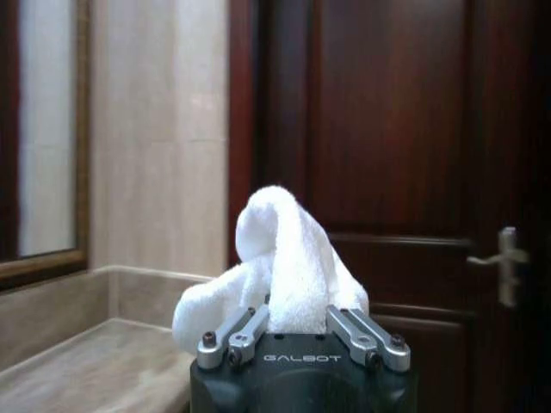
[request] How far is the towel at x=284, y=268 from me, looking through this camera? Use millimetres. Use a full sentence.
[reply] From where the picture was taken, the towel at x=284, y=268 is about 178 mm away.
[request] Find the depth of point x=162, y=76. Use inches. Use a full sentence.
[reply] Point x=162, y=76 is at a depth of 32.1 in.
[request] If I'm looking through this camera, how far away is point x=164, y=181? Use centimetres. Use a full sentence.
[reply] Point x=164, y=181 has a depth from the camera of 81.1 cm.
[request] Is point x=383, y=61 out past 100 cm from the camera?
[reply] No
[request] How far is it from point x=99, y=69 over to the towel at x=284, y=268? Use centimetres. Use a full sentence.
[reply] The distance from point x=99, y=69 to the towel at x=284, y=268 is 89.3 cm.
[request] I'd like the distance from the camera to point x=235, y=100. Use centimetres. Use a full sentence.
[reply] From the lens, point x=235, y=100 is about 72.6 cm away.
